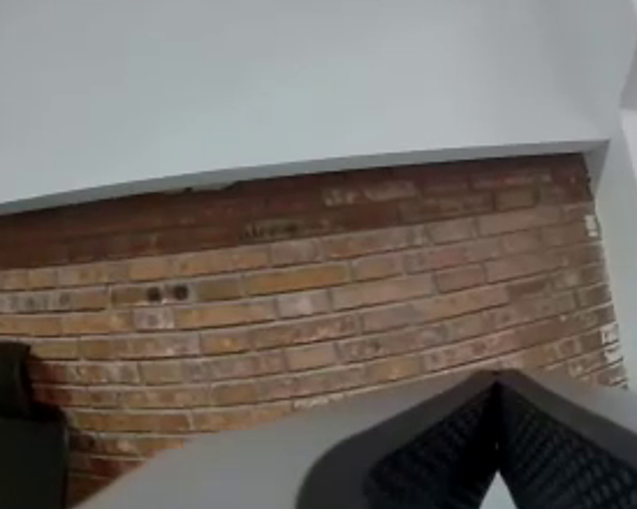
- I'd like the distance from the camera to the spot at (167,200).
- 880 mm.
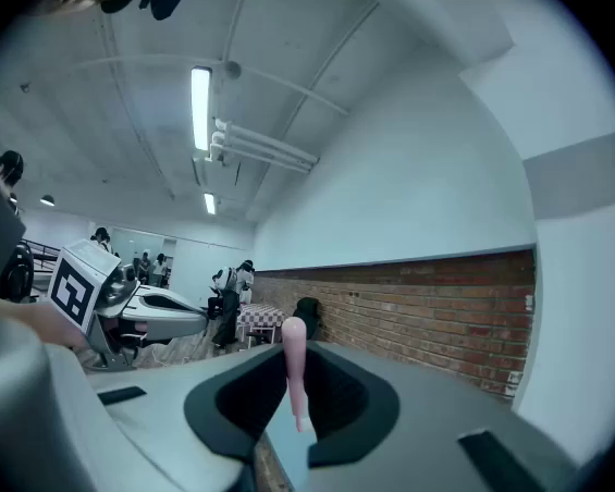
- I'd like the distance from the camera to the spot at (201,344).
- 2028 mm.
